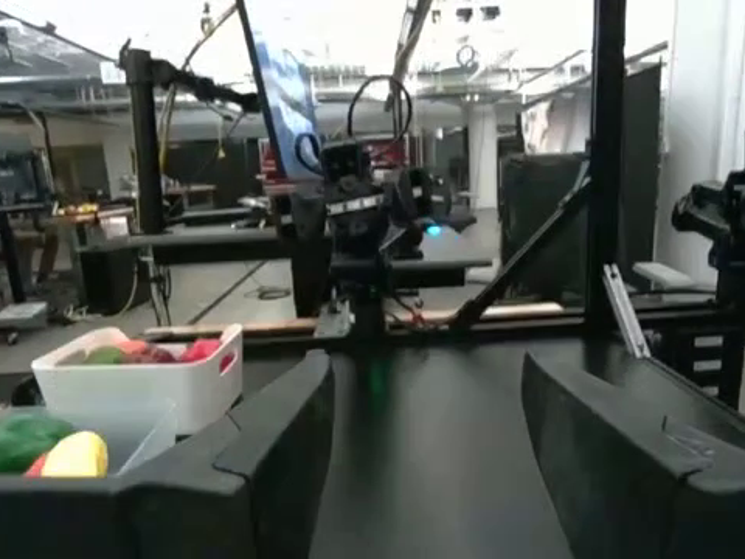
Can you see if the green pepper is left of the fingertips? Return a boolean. True
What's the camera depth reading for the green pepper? 39.2 cm
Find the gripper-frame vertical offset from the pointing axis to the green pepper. 19.5 cm down
